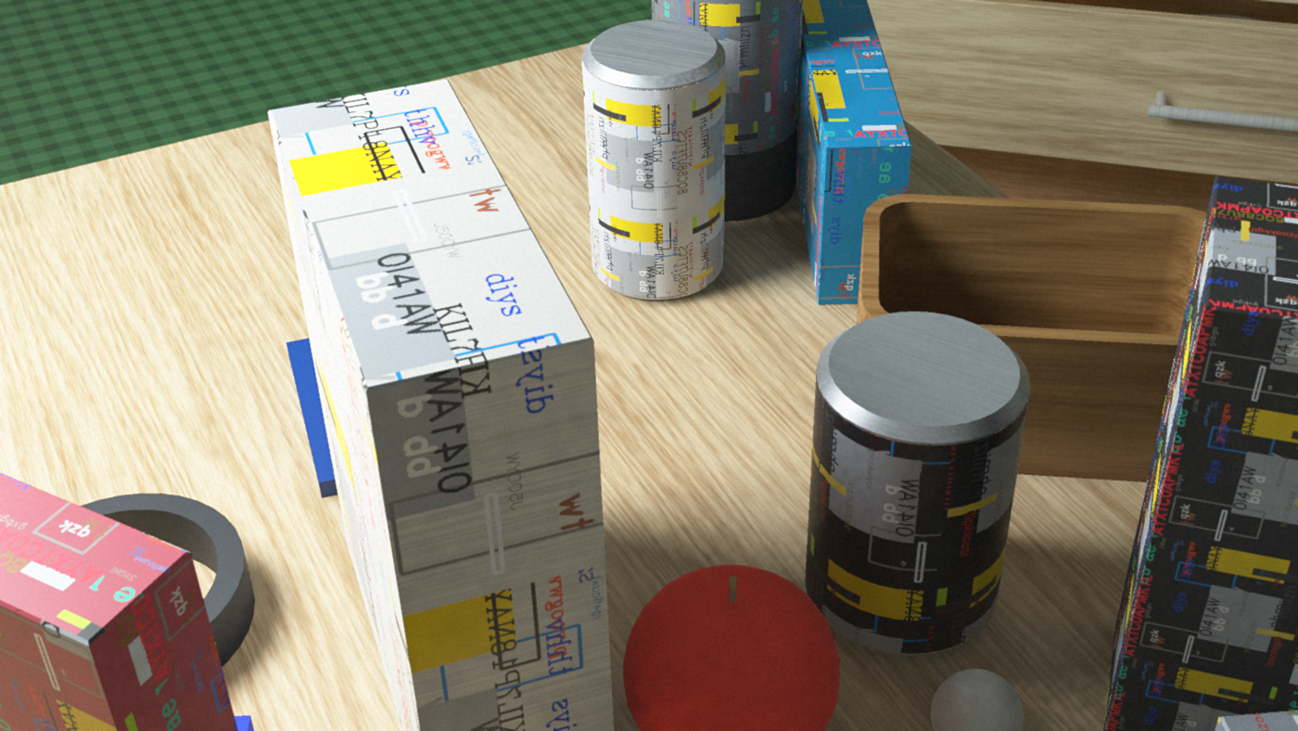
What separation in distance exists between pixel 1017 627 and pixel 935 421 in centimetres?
11.8

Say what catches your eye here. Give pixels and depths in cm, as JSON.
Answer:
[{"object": "can", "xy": [912, 480], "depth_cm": 53.9}]

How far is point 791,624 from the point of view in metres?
0.522

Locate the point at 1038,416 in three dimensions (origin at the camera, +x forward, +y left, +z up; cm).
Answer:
(65.6, -16.0, -2.1)

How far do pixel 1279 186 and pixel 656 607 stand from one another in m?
0.237

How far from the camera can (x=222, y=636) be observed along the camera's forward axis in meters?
0.593

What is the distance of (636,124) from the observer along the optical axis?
0.721m

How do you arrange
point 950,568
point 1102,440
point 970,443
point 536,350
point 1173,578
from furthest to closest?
point 1102,440 > point 950,568 > point 970,443 > point 1173,578 > point 536,350

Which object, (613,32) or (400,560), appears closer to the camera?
(400,560)

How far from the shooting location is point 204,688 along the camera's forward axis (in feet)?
1.385

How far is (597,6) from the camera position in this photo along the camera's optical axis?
2.504 metres

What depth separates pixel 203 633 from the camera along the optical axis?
41.5cm

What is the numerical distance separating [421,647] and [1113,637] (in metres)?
0.277

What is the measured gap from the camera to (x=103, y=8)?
8.319ft

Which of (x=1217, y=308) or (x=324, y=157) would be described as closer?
(x=1217, y=308)

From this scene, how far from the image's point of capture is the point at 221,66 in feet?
7.757

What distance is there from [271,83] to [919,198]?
176.6 cm

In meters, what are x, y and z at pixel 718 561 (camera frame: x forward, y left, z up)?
(0.637, -0.028, -0.078)
